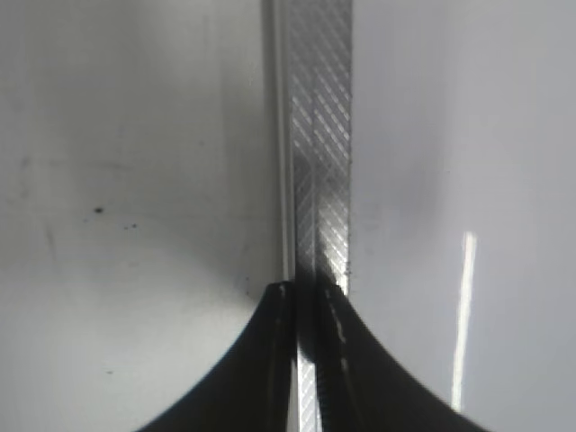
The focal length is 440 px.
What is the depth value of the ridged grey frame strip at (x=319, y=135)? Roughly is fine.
10 centimetres.
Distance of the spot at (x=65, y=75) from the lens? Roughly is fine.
10 centimetres.
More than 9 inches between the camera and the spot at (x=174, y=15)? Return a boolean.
False
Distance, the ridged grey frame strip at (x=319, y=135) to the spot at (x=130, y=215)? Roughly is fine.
5 centimetres.
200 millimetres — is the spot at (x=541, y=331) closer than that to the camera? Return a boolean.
True
